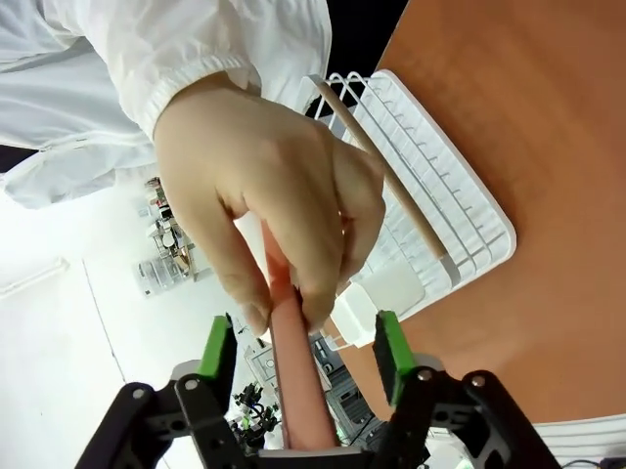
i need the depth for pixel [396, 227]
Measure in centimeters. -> Pixel [396, 227] is at a depth of 59.4 cm.
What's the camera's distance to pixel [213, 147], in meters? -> Looking through the camera, pixel [213, 147] is about 0.158 m away.
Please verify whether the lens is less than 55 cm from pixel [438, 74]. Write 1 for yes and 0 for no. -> 1
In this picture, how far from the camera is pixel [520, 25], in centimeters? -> From the lens, pixel [520, 25] is about 27.2 cm away.
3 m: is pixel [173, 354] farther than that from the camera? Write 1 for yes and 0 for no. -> 1
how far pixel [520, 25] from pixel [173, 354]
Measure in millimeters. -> The Euclidean distance from pixel [520, 25] to pixel [173, 354] measures 4892 mm.
